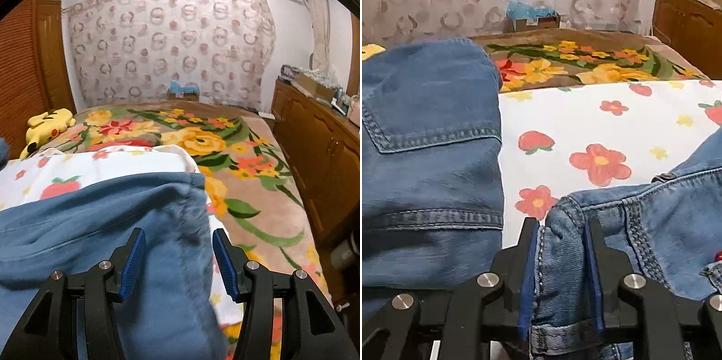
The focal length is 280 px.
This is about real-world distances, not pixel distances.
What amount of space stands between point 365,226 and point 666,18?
221.8 centimetres

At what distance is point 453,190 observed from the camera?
0.155 meters

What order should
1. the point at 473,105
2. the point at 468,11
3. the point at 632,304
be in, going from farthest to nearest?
the point at 468,11 > the point at 473,105 > the point at 632,304

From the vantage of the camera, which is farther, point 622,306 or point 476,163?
point 476,163

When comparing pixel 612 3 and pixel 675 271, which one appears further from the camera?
pixel 612 3

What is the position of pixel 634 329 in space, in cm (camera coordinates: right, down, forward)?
(2.3, 3.9, 6.3)

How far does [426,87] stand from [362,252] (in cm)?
14.2

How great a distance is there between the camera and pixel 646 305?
6.5 cm

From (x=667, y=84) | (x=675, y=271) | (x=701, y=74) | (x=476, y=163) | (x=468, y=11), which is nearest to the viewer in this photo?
(x=675, y=271)

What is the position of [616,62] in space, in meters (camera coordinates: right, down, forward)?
(0.300, -0.476, 1.046)

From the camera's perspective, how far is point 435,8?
59.77 inches

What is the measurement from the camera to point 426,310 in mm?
68

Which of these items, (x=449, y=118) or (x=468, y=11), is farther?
(x=468, y=11)

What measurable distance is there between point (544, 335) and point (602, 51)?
1227 millimetres

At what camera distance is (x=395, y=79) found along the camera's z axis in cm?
21.7

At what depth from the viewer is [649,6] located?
1.757m

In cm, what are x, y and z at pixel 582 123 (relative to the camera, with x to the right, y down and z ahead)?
(4.3, -6.0, 29.1)

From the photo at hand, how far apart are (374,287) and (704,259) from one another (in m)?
0.190

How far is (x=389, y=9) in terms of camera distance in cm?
142.2

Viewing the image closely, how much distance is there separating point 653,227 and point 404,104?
0.194 meters

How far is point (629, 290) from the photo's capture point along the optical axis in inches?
2.80

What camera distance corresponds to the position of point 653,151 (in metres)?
0.265

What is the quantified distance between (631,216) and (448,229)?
0.099 meters
